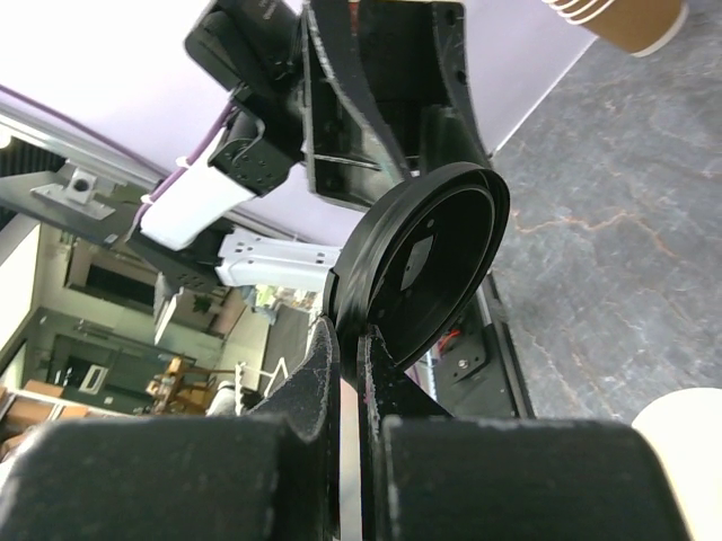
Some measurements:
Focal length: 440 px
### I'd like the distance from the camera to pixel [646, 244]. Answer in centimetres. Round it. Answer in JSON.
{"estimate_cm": 40}

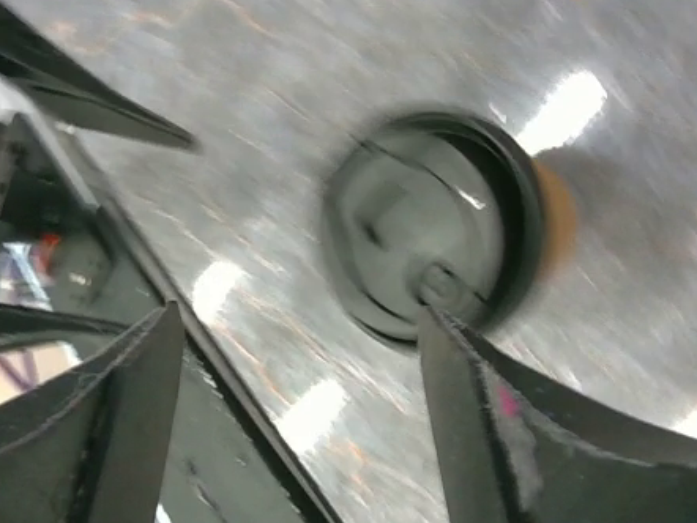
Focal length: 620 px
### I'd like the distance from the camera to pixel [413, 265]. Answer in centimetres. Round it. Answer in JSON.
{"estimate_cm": 21}

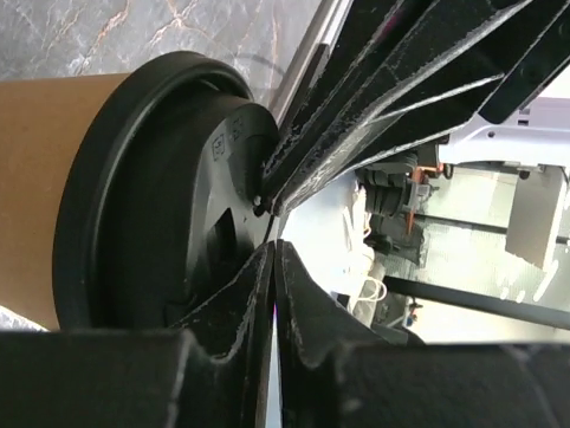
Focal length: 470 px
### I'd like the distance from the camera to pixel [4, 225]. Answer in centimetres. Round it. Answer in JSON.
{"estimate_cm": 12}

